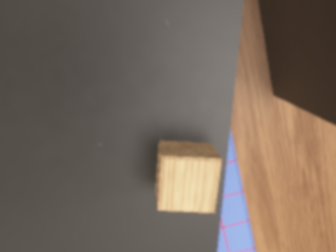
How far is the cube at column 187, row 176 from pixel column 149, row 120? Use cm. Approx. 4.2 centimeters
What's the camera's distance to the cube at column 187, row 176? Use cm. Approx. 18.5 centimeters
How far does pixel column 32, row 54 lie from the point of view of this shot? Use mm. Approx. 194 millimeters
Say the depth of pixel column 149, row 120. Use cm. Approx. 20.7 centimeters
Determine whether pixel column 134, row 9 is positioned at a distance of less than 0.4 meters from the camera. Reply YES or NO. YES
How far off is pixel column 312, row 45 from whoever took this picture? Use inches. Approx. 32.2 inches
